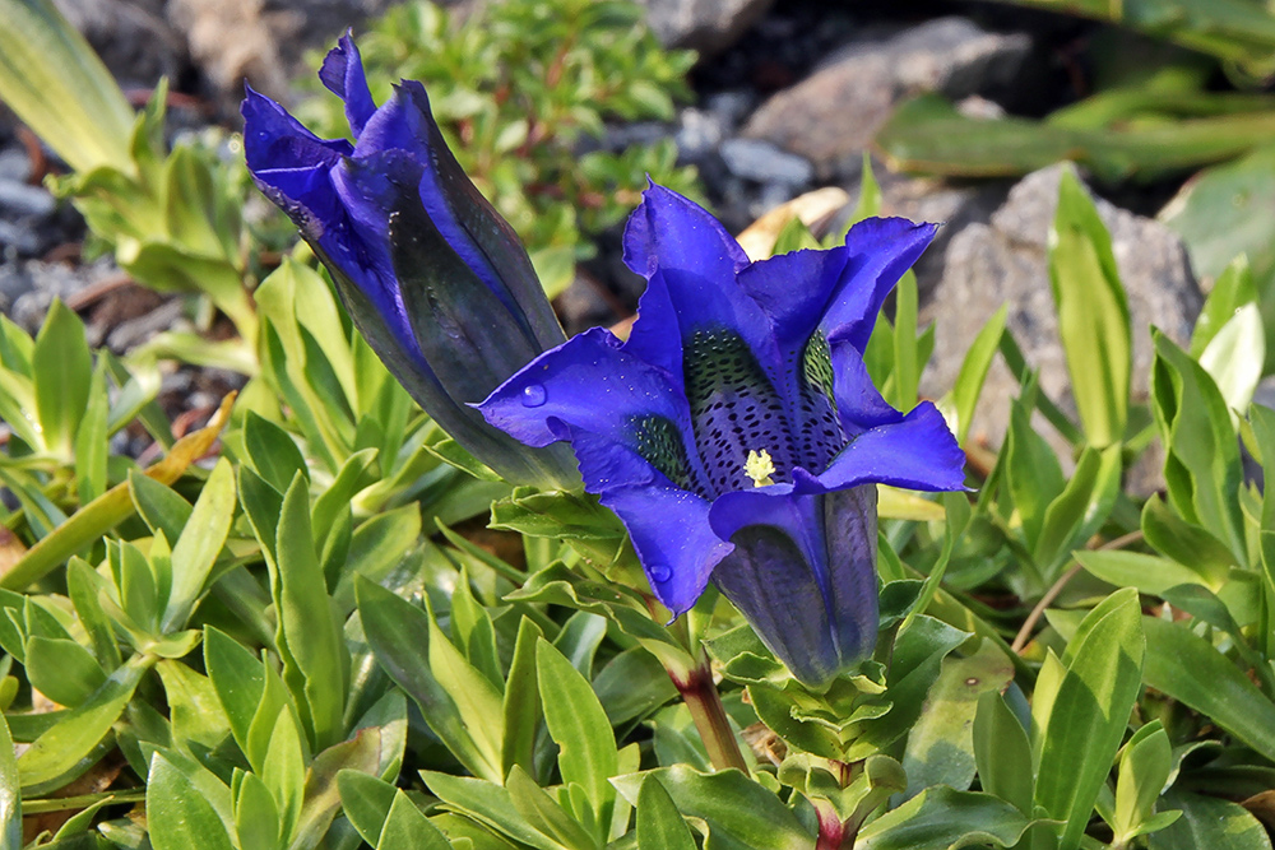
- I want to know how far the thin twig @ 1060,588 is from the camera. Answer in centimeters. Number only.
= 22.0
